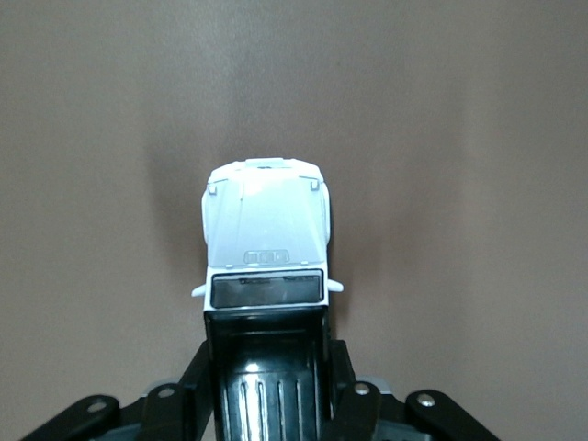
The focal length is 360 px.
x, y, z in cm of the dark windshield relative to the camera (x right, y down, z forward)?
-1.0, 2.3, 12.7
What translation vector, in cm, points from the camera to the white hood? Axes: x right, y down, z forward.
-1.1, 0.0, 13.3
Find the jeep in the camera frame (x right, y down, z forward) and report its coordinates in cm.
-1.1, 1.3, 13.2
